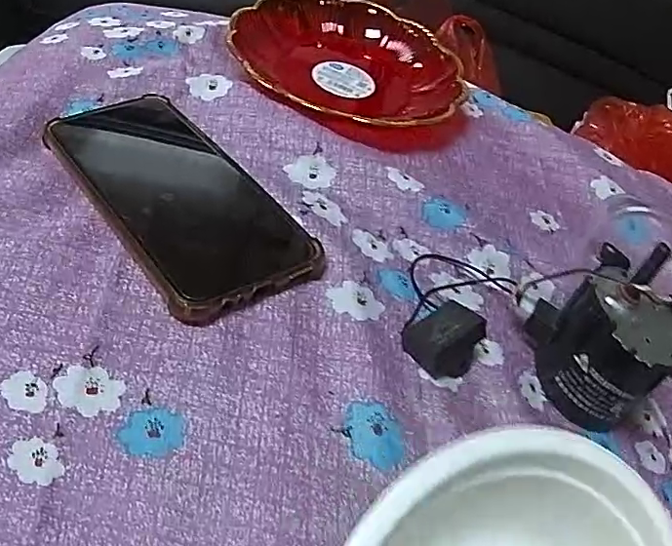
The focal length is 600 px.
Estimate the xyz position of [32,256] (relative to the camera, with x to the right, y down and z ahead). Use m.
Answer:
(-0.129, -0.011, 0.236)

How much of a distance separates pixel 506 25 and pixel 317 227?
1.05 metres

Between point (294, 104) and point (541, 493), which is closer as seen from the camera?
point (541, 493)

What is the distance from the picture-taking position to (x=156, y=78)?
0.35 meters

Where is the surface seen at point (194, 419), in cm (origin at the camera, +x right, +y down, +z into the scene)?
(-5.1, 5.3, 20.7)

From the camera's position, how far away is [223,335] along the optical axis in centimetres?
23.9

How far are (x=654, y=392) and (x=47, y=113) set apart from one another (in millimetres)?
371

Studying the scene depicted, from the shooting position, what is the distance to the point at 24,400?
0.19 meters

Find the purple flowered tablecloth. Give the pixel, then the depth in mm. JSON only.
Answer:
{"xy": [87, 514], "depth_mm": 169}

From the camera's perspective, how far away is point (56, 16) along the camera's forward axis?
3.599 ft

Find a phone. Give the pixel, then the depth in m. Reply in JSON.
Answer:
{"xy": [185, 205], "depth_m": 0.277}

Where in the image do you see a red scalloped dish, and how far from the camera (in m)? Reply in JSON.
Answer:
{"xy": [346, 57], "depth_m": 0.433}

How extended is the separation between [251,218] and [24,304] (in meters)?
0.11

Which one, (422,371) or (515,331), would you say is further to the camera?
(515,331)

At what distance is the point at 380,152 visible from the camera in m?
0.35

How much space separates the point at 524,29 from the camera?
3.728 feet

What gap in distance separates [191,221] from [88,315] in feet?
0.22

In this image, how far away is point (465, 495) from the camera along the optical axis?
0.530ft

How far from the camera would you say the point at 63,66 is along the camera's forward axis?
0.34 metres

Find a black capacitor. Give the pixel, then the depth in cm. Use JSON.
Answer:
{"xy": [444, 336], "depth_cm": 25.2}

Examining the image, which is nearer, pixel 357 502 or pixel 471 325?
pixel 357 502
